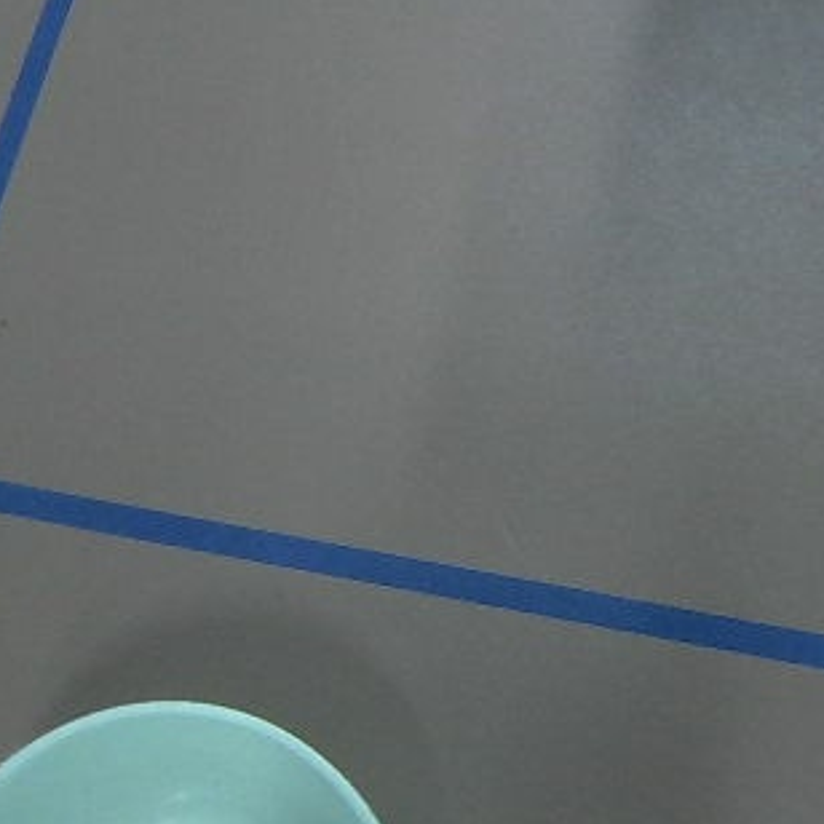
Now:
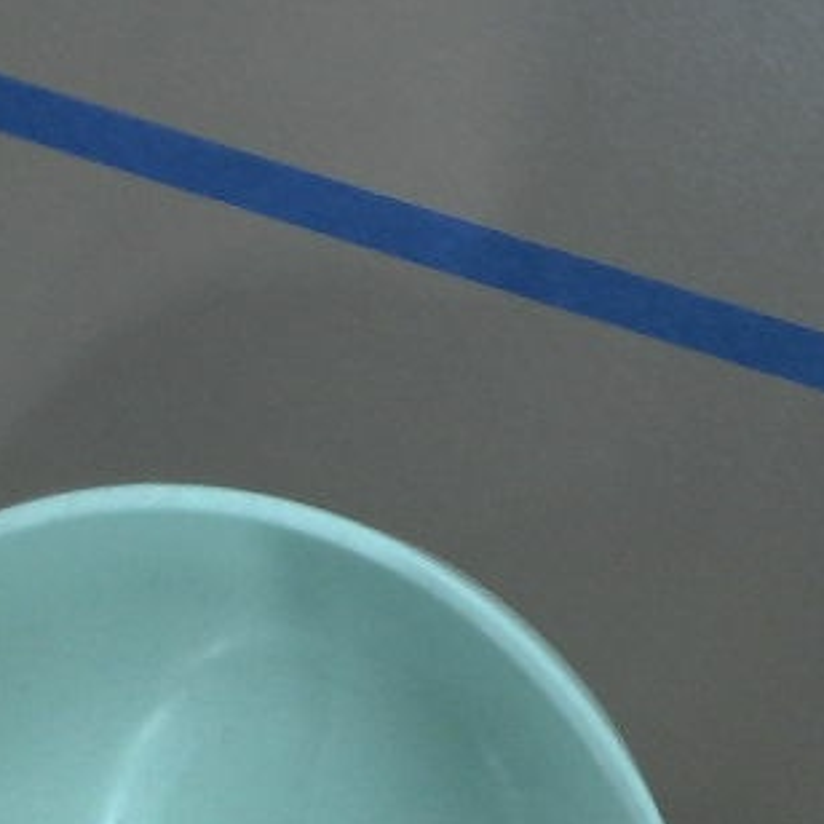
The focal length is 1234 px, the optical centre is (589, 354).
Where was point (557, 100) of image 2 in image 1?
[266, 450]
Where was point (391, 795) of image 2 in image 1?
out of view
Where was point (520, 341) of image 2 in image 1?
[251, 587]
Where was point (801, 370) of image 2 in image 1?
[410, 585]
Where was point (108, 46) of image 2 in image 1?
[17, 450]
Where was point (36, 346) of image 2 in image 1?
out of view
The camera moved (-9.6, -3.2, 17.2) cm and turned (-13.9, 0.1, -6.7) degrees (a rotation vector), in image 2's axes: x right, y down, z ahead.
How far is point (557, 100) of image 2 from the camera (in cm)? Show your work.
In image 1: (266, 450)
Lens distortion: small
Without the rotation = (266, 450) rotated by (13.9, -0.1, 6.7) degrees = (268, 110)
Shift in x = 268 - 557 = -289 px
Pixels from centre = 268 - 589 = -321 px
Depth = (focal length · move right - pixels from centre · move ahead) / shift = (1234 · (-9.6) - (-321) · 17.2) / (-289) = (-11846.4 - (-5521.2)) / (-289) = -6325.2 / (-289) = 21.9 cm
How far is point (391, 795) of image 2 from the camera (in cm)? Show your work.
In image 1: out of view, so can't triangulate
Depth by eye ≈ 20.2 cm
